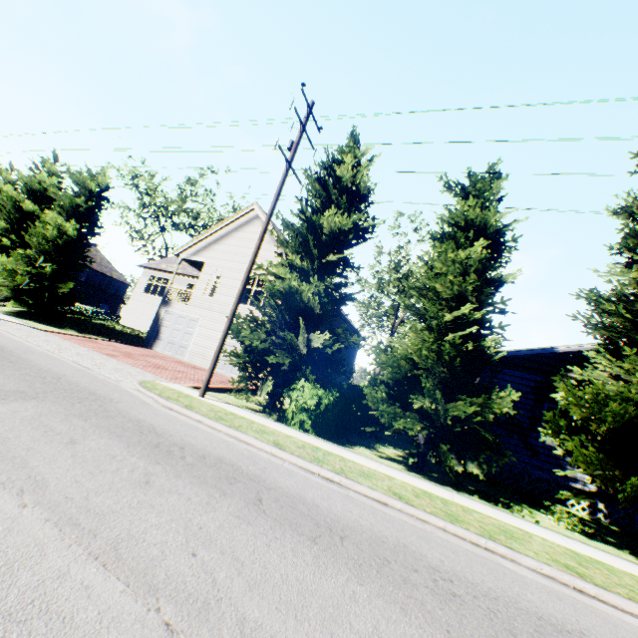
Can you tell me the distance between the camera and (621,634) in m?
3.54

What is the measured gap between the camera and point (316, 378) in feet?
37.3

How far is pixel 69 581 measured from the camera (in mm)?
1934

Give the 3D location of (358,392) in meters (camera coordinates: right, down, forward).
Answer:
(1.70, 3.17, 13.80)

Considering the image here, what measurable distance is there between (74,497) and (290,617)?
82.7 inches

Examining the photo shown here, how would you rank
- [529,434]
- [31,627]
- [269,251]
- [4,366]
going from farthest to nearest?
1. [269,251]
2. [529,434]
3. [4,366]
4. [31,627]

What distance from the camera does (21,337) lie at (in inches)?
442

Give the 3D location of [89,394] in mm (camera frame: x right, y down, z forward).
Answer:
(-4688, 1535, 6508)

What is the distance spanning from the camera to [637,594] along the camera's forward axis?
15.3 ft

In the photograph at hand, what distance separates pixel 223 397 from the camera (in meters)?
12.9

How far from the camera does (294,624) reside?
216cm

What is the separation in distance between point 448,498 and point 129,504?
21.3 feet

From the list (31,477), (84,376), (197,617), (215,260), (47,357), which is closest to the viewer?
(197,617)

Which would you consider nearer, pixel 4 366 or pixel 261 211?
pixel 4 366

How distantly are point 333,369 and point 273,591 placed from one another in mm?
9117

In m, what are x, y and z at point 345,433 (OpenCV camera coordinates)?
(1.05, 4.53, 12.66)

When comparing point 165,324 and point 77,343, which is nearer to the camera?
point 77,343

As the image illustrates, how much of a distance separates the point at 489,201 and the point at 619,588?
968 cm

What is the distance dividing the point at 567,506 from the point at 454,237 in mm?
10307

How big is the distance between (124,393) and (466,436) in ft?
31.5

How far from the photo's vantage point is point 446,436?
972cm

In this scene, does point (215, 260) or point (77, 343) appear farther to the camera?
point (215, 260)

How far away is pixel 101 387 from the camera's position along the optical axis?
24.5 ft
